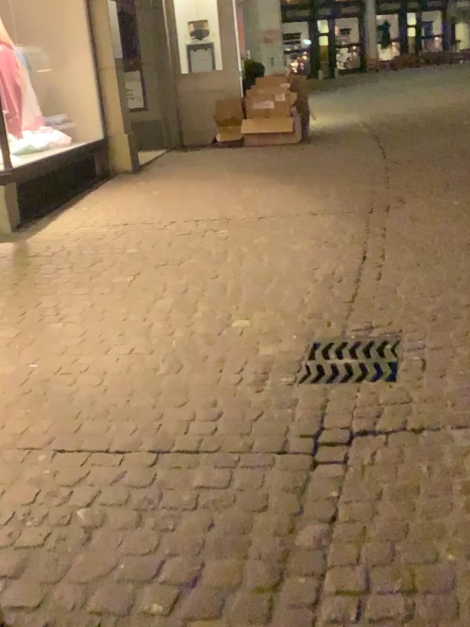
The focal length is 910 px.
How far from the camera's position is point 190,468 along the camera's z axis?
9.16 ft

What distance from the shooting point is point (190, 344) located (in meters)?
3.81

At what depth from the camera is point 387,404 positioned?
121 inches

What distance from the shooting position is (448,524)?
2327mm

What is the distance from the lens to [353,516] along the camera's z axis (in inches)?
96.3

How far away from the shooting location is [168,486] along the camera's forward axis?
270 cm

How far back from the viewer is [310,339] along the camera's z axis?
373cm

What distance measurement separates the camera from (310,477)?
2.68 meters

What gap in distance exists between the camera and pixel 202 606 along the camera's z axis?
2.16m
